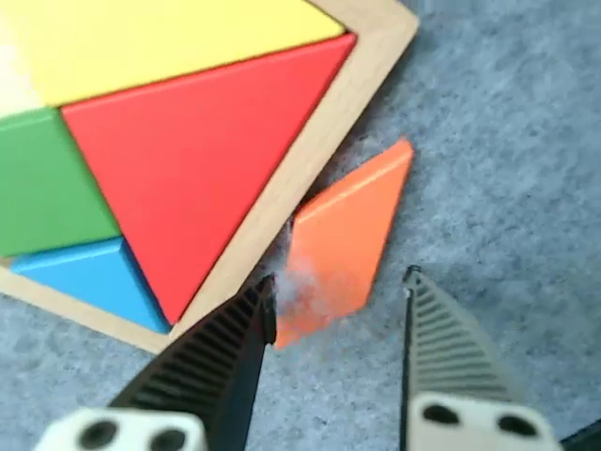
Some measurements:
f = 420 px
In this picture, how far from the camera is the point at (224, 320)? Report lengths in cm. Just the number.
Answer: 10.6
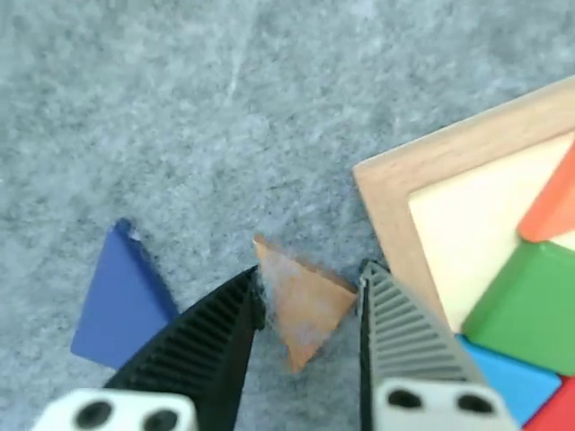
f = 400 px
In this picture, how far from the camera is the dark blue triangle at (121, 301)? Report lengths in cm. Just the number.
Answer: 11.5
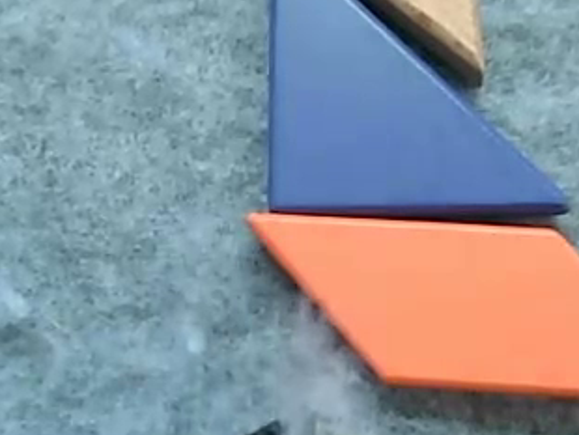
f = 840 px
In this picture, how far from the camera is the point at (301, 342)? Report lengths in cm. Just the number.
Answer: 13.4
